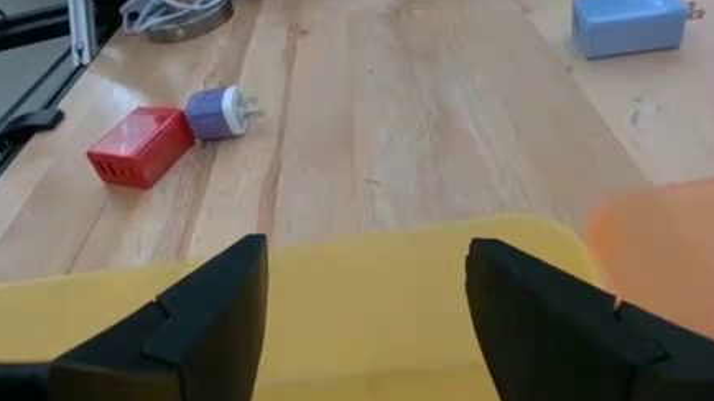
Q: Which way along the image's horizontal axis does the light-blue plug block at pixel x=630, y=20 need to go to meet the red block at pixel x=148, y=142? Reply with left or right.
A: left
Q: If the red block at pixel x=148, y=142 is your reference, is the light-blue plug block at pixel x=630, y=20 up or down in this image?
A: up
